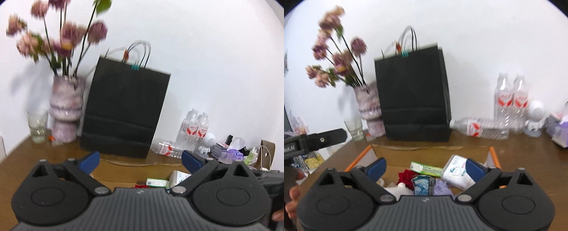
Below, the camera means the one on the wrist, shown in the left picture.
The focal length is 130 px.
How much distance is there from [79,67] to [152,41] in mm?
327

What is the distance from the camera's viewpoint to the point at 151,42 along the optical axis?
1.653ft

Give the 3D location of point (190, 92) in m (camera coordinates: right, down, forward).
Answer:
(0.238, -0.128, 0.604)

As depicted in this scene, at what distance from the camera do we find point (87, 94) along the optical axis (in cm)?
48.7

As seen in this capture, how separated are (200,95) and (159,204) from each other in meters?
0.66

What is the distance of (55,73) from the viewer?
367 millimetres

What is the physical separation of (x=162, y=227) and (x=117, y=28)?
60.7cm

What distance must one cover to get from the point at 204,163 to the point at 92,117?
15.73 inches

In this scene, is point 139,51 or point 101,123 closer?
point 101,123

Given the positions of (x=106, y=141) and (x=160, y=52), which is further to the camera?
(x=160, y=52)

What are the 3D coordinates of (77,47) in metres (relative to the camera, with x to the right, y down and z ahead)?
(-0.266, -0.298, 0.449)

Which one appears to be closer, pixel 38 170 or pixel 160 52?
pixel 38 170

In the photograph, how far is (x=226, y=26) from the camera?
0.53 metres

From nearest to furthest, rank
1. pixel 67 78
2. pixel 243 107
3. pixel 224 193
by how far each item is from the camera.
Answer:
1. pixel 224 193
2. pixel 67 78
3. pixel 243 107

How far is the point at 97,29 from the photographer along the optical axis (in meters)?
0.30

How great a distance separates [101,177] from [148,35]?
56.2 cm

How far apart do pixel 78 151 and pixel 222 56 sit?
83.4 cm

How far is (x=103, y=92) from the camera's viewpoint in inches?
16.57

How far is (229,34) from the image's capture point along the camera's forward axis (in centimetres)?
54.2

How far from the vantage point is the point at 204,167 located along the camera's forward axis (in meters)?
0.08

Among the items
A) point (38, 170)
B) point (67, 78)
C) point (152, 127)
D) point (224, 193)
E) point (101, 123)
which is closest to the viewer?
point (224, 193)

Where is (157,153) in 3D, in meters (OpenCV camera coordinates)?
(0.070, 0.147, 0.566)

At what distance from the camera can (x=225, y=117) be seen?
2.267 ft
